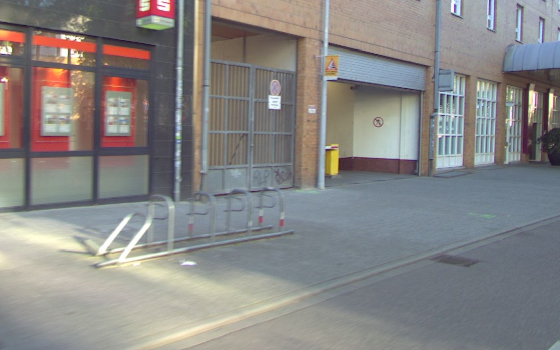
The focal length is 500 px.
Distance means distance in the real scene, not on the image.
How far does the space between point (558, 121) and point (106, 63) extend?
30.7 m

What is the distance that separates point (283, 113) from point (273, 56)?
5.21ft

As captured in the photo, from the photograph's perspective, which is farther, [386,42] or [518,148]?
[518,148]

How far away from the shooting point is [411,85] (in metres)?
18.2

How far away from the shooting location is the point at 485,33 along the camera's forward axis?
2277 centimetres

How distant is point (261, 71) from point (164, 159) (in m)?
5.42

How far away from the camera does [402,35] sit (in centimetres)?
1716

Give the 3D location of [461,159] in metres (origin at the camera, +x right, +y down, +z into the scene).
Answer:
(7.33, -0.66, 22.23)

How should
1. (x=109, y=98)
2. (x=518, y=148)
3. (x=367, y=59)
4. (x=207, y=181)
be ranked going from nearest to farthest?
(x=109, y=98) < (x=207, y=181) < (x=367, y=59) < (x=518, y=148)

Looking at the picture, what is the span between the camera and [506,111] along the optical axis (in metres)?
25.4

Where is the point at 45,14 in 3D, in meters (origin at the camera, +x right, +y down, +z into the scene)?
(-3.87, -2.54, 7.67)

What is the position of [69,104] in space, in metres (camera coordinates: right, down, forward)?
(-3.79, -1.21, 8.52)

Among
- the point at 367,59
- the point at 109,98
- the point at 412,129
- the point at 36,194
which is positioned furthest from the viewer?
the point at 412,129

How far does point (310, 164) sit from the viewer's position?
13739 millimetres

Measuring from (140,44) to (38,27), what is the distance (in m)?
2.11

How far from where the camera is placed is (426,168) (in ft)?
63.9

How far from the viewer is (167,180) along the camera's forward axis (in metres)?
9.99

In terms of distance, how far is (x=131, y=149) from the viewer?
931cm

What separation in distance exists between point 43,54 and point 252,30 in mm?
6759

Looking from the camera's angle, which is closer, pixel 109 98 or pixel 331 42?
pixel 109 98

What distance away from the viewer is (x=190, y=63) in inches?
401

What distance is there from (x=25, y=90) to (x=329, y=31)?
8.78m

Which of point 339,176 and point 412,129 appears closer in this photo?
point 339,176
